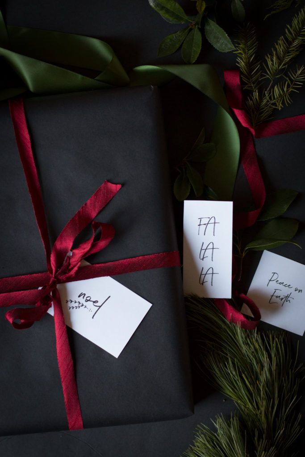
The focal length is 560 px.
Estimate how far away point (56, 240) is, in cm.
48.7
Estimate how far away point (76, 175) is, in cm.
49.2
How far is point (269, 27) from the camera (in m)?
0.544
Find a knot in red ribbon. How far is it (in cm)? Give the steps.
Pixel: (65, 260)
Edges: (18, 327), (119, 185)
Size in pixels = sqrt((119 - 18)^2 + (327 - 185)^2) = 174 px
Real size ≈ 15.2 cm
Depth = focal length * real size / size in pixels = 560 * 15.2 / 174 = 48.9 cm
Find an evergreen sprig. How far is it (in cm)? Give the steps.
Pixel: (248, 57)
Edges: (246, 25), (253, 91)
Size in pixels = sqrt((253 - 246)^2 + (91 - 25)^2) = 66 px
Real size ≈ 6.3 cm
Depth = focal length * real size / size in pixels = 560 * 6.3 / 66 = 53.5 cm
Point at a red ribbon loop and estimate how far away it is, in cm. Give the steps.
Pixel: (237, 314)
Edges: (214, 301), (259, 321)
Size in pixels = sqrt((259 - 214)^2 + (321 - 301)^2) = 49 px
Real size ≈ 4.6 cm
Depth = focal length * real size / size in pixels = 560 * 4.6 / 49 = 52.6 cm
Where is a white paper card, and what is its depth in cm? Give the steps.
Pixel: (102, 311)
Edges: (58, 289), (136, 327)
Size in pixels = sqrt((136 - 58)^2 + (327 - 289)^2) = 87 px
Real size ≈ 7.7 cm
Depth = focal length * real size / size in pixels = 560 * 7.7 / 87 = 49.6 cm
